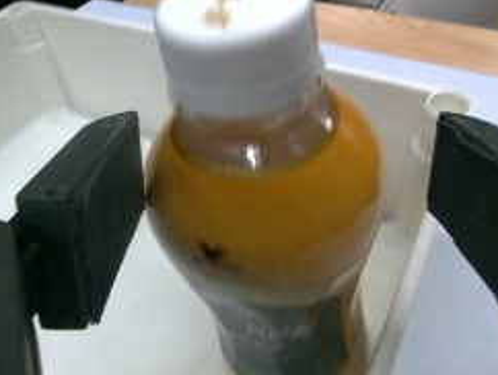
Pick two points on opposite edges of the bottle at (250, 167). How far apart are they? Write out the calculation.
Actual size: about 4.9 cm
Edges: (147, 167), (381, 167)
Size in pixels = 381 - 147 = 234 px
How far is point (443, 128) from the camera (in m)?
0.093
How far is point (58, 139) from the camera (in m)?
0.318
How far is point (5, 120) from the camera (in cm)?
31.1
